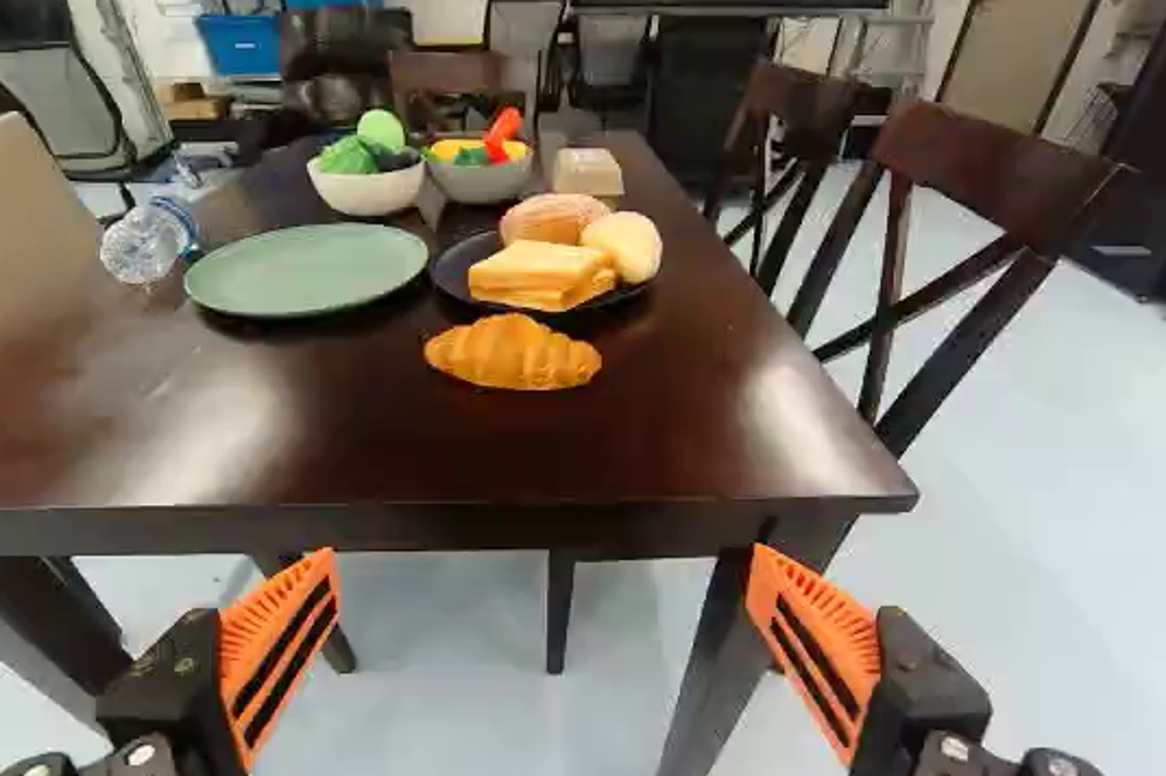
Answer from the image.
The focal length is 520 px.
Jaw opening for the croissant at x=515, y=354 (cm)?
5.9 centimeters

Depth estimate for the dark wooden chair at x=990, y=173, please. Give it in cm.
51.4 centimeters

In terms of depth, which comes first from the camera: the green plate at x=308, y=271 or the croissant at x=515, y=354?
The croissant

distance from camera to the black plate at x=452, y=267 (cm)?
58.0 centimeters

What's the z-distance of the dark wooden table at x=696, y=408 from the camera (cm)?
39.3 centimeters

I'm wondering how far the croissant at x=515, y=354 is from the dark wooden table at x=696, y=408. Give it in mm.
143 millimeters

